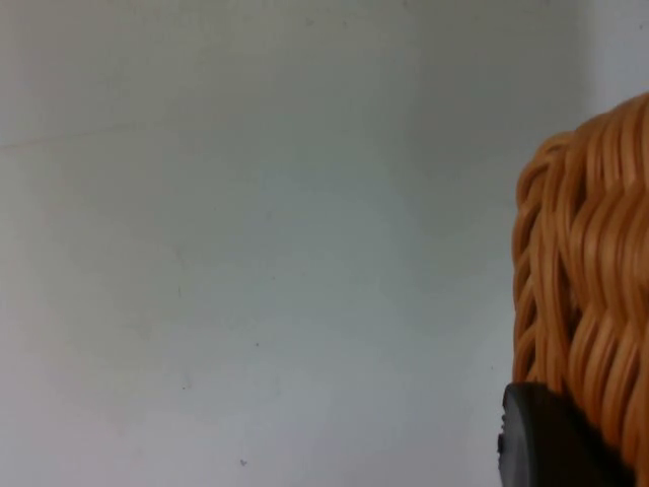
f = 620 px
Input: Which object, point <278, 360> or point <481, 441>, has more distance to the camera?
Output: point <481, 441>
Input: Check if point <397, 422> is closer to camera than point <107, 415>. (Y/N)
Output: N
